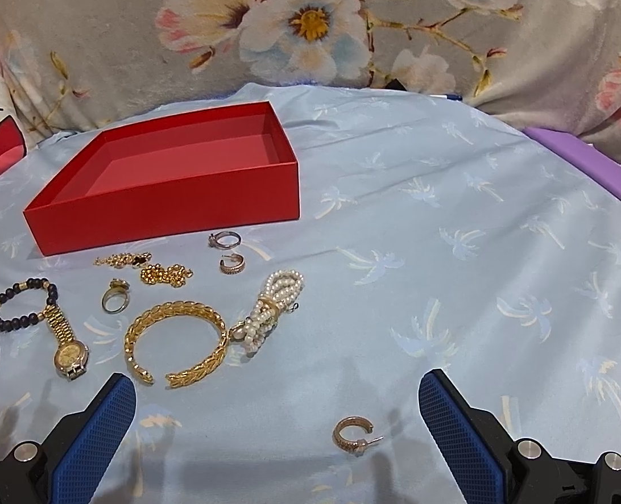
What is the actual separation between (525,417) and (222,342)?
0.163 m

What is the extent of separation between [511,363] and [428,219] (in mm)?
151

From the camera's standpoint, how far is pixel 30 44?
0.431 metres

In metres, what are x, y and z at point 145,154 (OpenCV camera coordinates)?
(-0.225, -0.139, 0.438)

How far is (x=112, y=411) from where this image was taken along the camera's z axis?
0.278 ft

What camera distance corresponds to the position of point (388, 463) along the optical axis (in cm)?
12.7

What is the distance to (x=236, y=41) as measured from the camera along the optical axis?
521mm

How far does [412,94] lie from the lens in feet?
1.772

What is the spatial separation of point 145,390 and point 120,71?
2.010 ft

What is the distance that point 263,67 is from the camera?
56.5cm

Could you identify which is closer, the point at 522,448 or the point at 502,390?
the point at 522,448

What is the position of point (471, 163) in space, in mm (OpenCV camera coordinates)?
(193, -107, 383)

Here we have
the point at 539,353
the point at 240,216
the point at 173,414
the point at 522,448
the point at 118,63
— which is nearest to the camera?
the point at 522,448

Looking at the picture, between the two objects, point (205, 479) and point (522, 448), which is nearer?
point (522, 448)

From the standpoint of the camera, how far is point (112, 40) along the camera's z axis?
0.474 metres

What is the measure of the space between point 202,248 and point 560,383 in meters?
0.258

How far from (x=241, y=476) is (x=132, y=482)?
50 millimetres

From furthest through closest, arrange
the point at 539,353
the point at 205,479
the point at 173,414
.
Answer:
the point at 539,353, the point at 173,414, the point at 205,479

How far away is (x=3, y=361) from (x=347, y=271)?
24.4cm

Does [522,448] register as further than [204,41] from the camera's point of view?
No

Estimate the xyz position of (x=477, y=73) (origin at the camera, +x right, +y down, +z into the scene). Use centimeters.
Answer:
(32.0, -34.0, 55.2)

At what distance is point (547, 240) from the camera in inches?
10.32

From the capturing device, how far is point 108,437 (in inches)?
3.16
